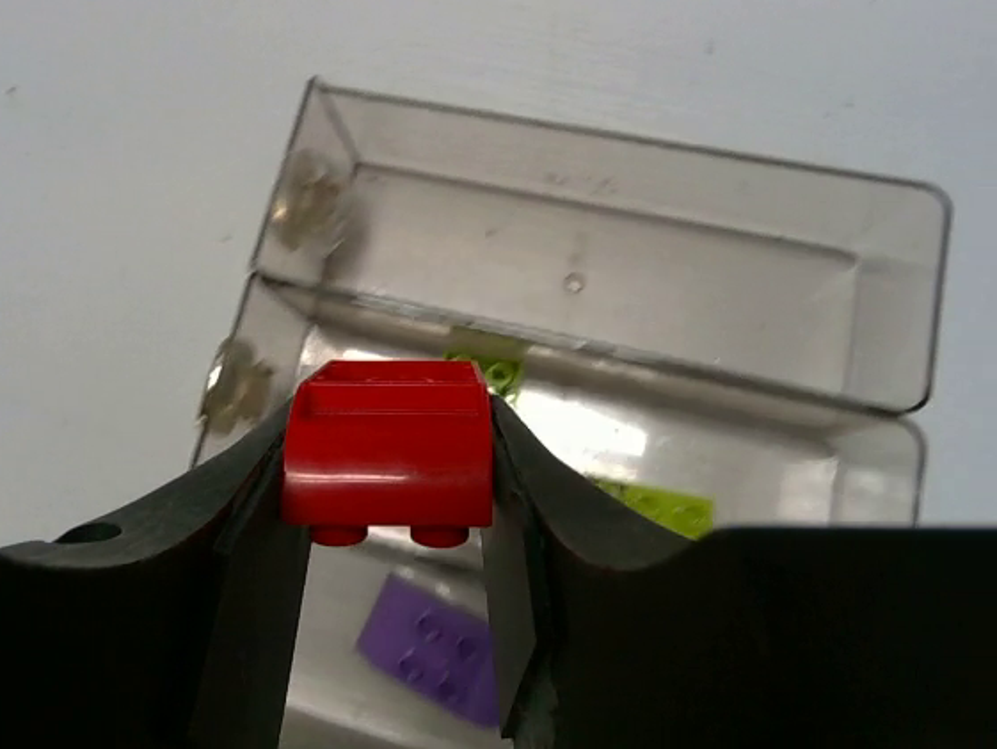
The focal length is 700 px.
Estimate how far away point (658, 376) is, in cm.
23.8
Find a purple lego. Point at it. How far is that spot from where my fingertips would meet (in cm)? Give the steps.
Where the fingertips would meet: pixel (399, 409), depth ≈ 14.9 cm
Purple lego: pixel (418, 637), depth ≈ 25.3 cm
Forward = object depth - fingertip depth = 25.3 - 14.9 = 10.4 cm
Right of the fingertips ≈ 0.2 cm
Down from the fingertips ≈ 9.5 cm
Total distance = √(forward² + right² + down²) = √(10.4² + 0.2² + 9.5²) = 14.1 cm
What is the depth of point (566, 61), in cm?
32.0
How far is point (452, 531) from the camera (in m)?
0.11
